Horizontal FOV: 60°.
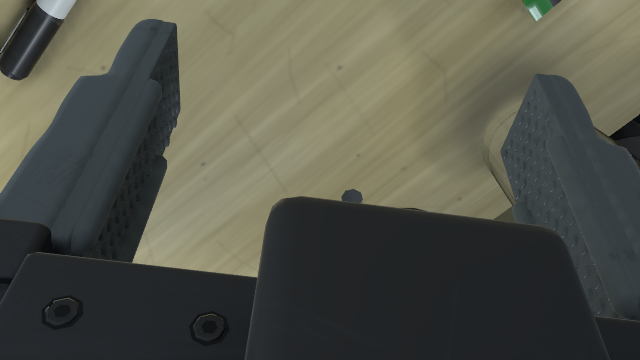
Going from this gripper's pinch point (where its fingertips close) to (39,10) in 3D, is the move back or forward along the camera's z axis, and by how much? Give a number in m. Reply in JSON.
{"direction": "forward", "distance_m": 0.163}

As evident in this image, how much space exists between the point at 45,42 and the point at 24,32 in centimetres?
1.2

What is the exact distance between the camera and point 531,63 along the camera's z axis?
0.397 meters

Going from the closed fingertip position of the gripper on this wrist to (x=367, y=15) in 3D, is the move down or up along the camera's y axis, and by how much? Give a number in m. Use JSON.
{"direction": "up", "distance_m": 0.082}

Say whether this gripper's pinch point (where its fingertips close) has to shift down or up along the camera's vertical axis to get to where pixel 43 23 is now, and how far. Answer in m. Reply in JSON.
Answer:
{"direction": "up", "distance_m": 0.066}

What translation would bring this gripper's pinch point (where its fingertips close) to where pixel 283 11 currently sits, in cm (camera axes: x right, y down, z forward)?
(-3.2, -8.2, 19.8)

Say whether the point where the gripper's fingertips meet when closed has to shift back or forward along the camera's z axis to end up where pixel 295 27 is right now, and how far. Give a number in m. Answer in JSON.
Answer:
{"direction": "forward", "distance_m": 0.205}

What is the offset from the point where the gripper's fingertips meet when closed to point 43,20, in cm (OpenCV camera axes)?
(-16.8, -6.7, 16.5)

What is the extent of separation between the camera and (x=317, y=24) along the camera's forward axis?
36.2 centimetres

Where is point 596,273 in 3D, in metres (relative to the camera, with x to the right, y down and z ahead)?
(0.054, 0.018, 0.109)

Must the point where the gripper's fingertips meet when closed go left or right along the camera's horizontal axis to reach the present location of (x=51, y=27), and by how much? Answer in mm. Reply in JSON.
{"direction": "left", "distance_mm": 165}

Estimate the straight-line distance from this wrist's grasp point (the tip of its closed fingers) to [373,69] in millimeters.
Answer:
235

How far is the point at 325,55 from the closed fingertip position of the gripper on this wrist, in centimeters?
22.5

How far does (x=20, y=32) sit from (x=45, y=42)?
0.045 ft

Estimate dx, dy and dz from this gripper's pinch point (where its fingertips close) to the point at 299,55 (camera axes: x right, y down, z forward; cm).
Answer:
(-2.2, -5.8, 21.5)

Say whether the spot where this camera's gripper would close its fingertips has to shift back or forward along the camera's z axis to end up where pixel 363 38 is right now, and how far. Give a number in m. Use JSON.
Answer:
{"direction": "forward", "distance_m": 0.215}

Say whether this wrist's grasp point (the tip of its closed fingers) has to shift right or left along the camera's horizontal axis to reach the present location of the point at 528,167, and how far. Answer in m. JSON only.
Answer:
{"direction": "right", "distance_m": 0.045}

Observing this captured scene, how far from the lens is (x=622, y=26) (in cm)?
39.2

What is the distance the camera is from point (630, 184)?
4.61 inches

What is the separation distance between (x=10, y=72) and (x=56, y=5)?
2.04 inches
